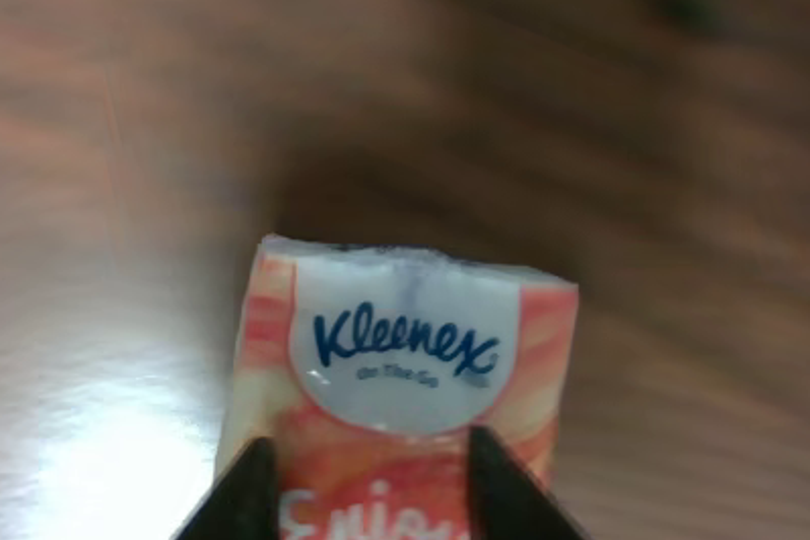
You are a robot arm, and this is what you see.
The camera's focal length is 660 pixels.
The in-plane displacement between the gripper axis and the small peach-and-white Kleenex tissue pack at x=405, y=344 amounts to 6 mm right and 25 mm up.
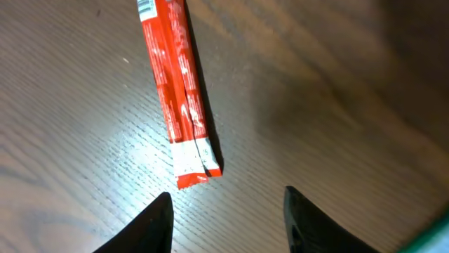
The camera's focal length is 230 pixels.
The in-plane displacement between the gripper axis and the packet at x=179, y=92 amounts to 29 mm left and 28 mm up.
